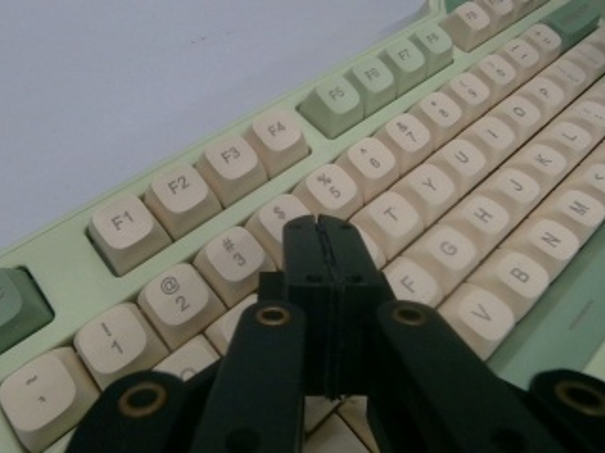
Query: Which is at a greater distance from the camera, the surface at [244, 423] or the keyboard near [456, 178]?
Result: The keyboard near [456, 178].
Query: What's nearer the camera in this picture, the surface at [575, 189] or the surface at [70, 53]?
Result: The surface at [575, 189].
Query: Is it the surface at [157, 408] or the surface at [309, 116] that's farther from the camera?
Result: The surface at [309, 116].
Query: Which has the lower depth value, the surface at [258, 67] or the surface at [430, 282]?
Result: The surface at [430, 282].
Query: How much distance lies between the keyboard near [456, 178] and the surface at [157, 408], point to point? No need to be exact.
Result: Approximately 12 centimetres.
